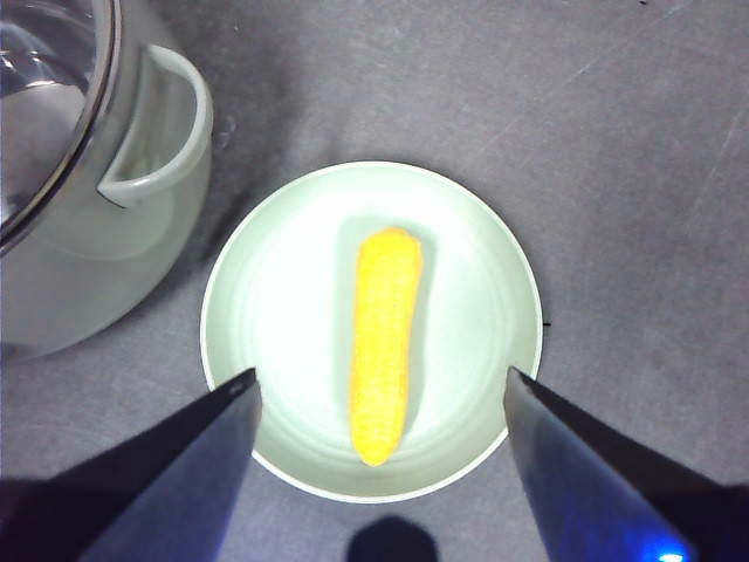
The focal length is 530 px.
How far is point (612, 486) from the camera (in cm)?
8.1
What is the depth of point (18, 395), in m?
0.331
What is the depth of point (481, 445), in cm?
30.1
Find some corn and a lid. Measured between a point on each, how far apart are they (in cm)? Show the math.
Corn: at (389, 266), depth ≈ 30.2 cm
Lid: at (55, 41), depth ≈ 33.0 cm
Difference across the image ≈ 25.2 cm
Depth difference = 33.0 - 30.2 = 2.8 cm
Total distance = √(difference across the image² + depth difference²) = √(25.2² + 2.8²) = 25.4 cm
